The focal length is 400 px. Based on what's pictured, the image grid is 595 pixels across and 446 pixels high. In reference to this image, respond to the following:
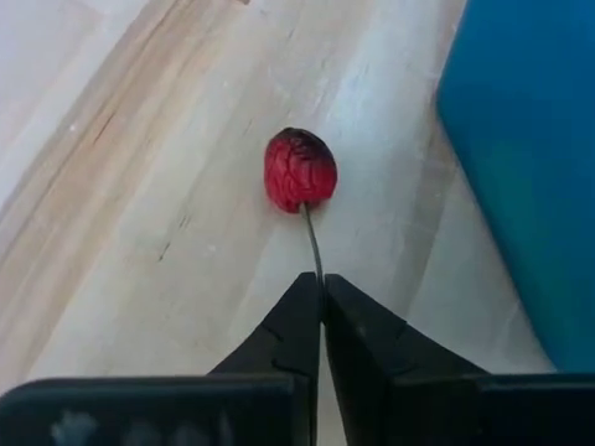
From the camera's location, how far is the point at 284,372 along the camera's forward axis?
0.059 m

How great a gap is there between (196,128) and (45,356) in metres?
0.079

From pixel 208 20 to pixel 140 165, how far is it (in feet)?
0.198

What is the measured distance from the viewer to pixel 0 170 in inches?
4.79

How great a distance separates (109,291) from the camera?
112mm

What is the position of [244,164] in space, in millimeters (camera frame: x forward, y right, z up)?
(126, -17, 19)

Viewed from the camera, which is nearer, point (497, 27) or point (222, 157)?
point (497, 27)

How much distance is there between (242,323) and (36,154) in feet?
0.275

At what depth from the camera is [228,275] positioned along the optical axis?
0.116 metres

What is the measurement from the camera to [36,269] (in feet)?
0.371

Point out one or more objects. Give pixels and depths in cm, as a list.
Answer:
- tupperware (543, 186): 9.4 cm
- red fruit (300, 167): 11.2 cm

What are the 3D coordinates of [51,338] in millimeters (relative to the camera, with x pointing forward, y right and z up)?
(108, -67, -31)

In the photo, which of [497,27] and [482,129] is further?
[482,129]

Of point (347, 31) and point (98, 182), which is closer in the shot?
point (98, 182)

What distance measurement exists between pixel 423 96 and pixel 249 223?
74 millimetres

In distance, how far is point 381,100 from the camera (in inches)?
5.35

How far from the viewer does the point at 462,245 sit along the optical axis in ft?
0.400

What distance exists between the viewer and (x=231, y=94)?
0.439 ft
